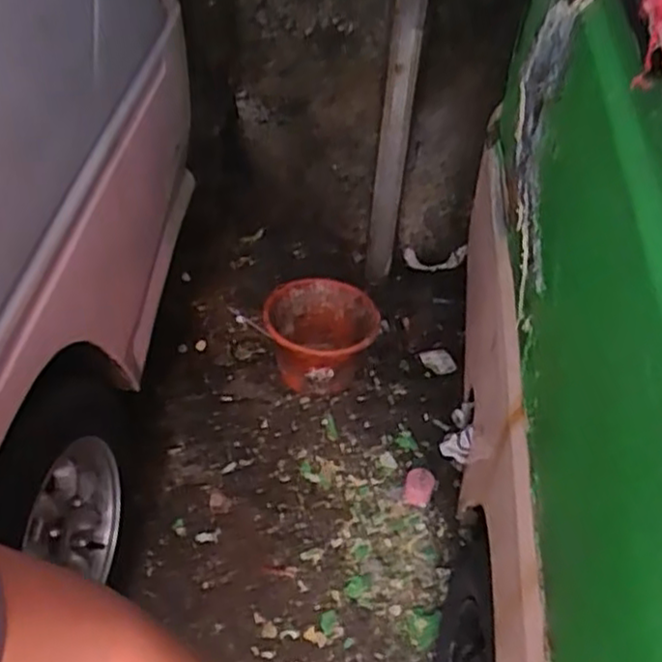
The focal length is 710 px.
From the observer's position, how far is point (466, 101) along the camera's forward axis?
5.526 feet

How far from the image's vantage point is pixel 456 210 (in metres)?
1.884

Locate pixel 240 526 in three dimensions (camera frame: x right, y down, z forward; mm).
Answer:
(-186, 400, 1450)

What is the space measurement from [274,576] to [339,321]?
628 millimetres

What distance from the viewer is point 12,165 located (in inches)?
33.88

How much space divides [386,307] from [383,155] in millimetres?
426

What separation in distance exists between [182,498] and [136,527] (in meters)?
0.109

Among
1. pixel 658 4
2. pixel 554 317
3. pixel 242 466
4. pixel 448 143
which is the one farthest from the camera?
pixel 448 143

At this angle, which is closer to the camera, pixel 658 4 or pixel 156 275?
pixel 658 4

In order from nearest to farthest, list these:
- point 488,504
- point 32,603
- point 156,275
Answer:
point 32,603, point 488,504, point 156,275

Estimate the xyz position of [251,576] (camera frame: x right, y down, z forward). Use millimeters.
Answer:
(-154, 477, 1377)

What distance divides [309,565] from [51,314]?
727 millimetres

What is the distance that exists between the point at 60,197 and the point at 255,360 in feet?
2.716

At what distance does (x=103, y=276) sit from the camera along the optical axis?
113.4 cm

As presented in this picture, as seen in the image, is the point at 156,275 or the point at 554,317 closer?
the point at 554,317

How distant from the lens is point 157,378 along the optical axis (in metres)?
1.691

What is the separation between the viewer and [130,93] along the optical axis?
3.785 ft

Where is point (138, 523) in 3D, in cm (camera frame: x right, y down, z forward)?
(-39.6, 39.6, 145.5)

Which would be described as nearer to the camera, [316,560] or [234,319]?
[316,560]

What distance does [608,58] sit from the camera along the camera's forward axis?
0.613 m

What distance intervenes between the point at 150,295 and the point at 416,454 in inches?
26.86

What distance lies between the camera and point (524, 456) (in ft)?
2.378

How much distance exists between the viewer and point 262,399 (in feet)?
5.507
